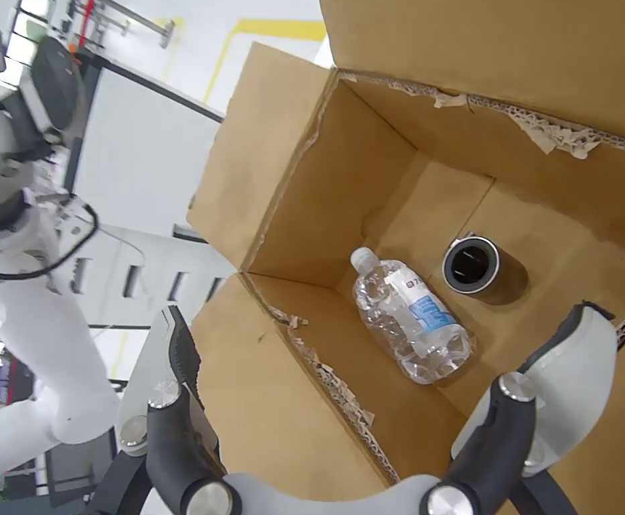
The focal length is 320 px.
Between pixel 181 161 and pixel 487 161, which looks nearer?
pixel 487 161

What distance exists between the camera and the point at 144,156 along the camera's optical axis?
81.9 centimetres

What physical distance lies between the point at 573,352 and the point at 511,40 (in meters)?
0.165

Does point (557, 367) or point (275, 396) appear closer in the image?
point (557, 367)

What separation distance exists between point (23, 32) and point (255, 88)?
5031 millimetres

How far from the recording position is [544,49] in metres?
0.145

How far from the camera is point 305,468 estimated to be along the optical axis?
0.727 feet

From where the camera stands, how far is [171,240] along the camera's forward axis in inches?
38.07

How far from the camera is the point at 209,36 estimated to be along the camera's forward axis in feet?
8.819

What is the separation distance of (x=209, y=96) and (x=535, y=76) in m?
2.784

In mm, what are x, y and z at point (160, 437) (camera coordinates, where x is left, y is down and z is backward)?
(34, 41, -72)

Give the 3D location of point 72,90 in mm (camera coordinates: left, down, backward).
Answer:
(150, -103, -205)

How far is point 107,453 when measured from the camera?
1.440 meters

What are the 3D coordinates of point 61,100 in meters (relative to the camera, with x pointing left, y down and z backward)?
(0.158, -0.098, -0.206)

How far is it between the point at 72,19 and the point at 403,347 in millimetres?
5175

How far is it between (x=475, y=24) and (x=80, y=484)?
1.984 metres

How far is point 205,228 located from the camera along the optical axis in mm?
412

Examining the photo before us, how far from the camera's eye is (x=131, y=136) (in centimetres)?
78.3

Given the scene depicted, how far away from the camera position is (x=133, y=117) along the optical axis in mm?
764

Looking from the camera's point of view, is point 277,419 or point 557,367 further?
point 277,419

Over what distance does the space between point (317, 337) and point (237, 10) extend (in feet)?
9.532

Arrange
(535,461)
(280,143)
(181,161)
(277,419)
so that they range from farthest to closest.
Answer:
(181,161)
(280,143)
(277,419)
(535,461)

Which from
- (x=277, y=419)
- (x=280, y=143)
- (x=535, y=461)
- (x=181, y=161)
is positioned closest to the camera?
(x=535, y=461)
